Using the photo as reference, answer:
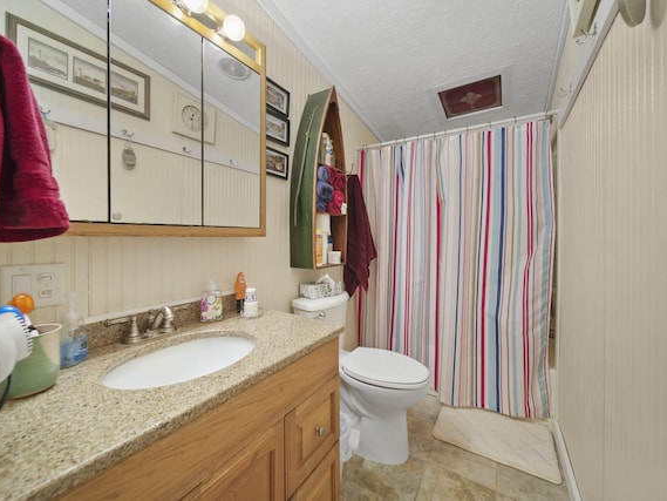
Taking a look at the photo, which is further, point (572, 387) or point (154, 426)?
point (572, 387)

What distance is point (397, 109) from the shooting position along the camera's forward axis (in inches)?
84.0

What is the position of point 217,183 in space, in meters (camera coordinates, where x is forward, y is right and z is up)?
(1.03, -0.45, 0.26)

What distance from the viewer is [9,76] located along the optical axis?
1.37 ft

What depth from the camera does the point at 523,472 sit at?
1.32 meters

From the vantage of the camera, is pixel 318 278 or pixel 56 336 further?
pixel 318 278

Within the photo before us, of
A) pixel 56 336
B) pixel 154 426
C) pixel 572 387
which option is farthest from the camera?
pixel 572 387

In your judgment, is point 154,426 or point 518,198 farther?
point 518,198

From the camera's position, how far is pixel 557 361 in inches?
62.5

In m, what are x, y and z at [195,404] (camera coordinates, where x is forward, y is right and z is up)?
(0.50, -0.26, -0.29)

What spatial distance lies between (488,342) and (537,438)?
1.78 feet

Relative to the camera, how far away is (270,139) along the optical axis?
4.34ft

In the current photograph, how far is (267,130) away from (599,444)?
175 cm

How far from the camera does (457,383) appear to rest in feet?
5.91

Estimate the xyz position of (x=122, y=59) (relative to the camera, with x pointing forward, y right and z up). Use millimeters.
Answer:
(774, -615, 556)

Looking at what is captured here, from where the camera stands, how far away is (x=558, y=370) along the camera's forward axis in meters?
1.55

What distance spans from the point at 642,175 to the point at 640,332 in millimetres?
361

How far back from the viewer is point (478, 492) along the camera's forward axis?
1215 millimetres

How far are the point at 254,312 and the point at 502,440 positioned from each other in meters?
1.58

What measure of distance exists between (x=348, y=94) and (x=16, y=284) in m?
1.99

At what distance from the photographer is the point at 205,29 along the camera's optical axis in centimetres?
97

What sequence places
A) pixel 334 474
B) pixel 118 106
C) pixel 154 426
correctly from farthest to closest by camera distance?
1. pixel 334 474
2. pixel 118 106
3. pixel 154 426

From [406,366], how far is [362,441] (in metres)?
0.47
